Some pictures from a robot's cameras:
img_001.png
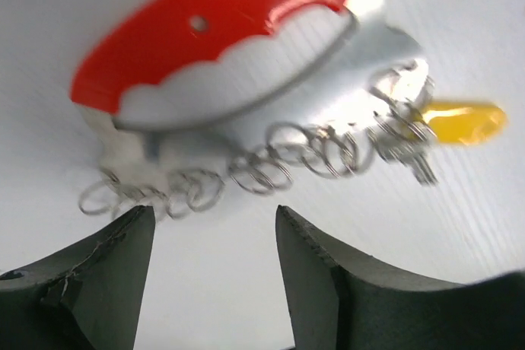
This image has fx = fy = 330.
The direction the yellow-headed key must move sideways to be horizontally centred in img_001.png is left.
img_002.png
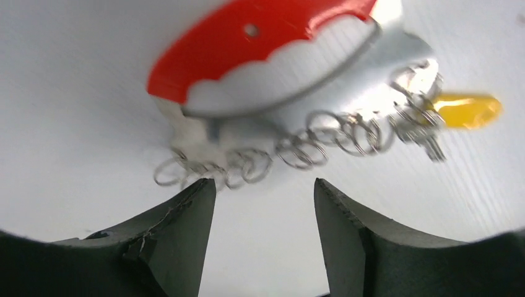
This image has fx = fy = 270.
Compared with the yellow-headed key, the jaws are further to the left in the image.
